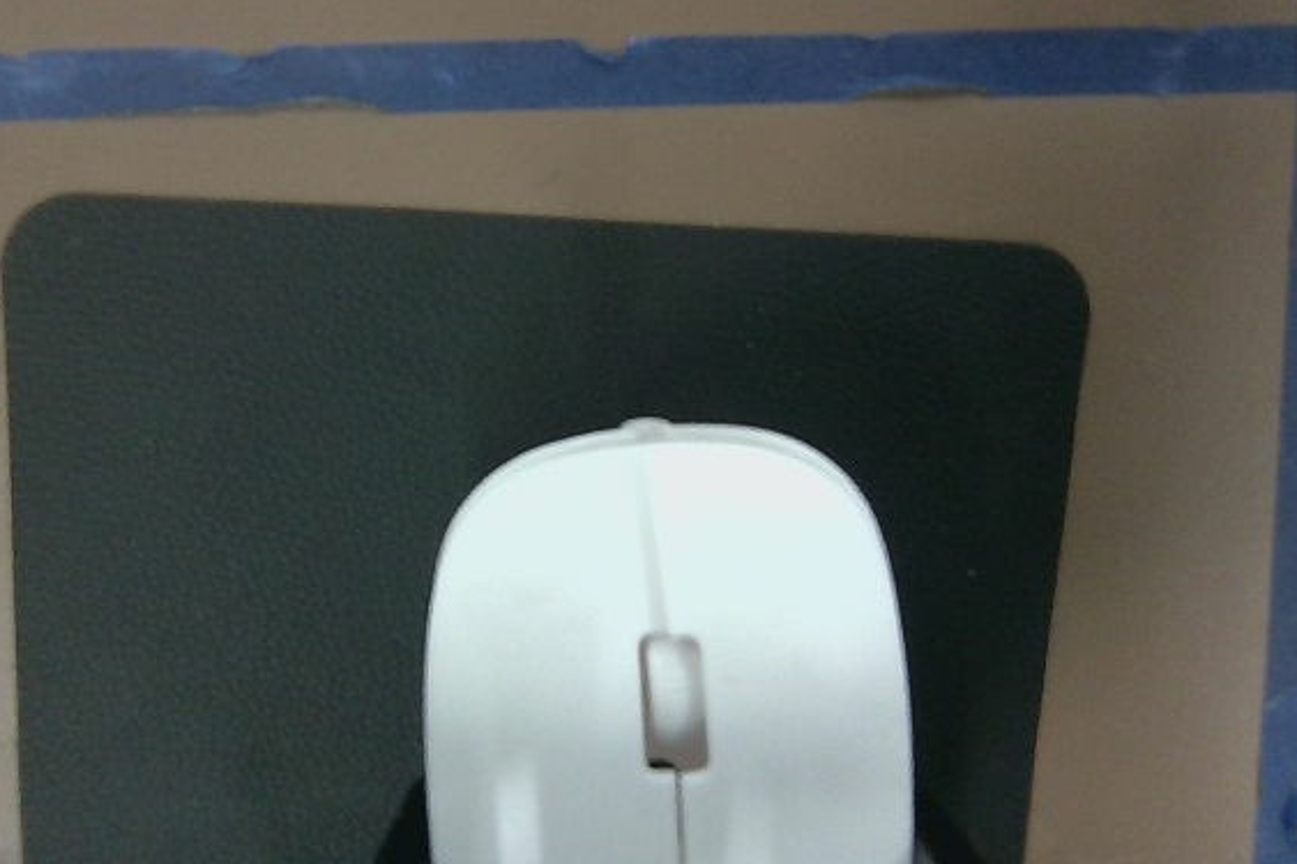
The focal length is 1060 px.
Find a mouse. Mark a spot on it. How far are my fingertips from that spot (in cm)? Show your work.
Where the fingertips would meet: at (666, 833), depth ≈ 16.0 cm
Mouse: at (669, 745), depth ≈ 12.7 cm
Ahead = object depth - fingertip depth = 12.7 - 16.0 = -3.3 cm
Right of the fingertips ≈ -0.2 cm
Down from the fingertips ≈ -2.3 cm
Distance = √(ahead² + right² + down²) = √((-3.3)² + (-0.2)² + (-2.3)²) = 4.0 cm
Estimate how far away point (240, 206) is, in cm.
15.8
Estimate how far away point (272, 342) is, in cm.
16.1
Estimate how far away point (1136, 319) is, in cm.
16.8
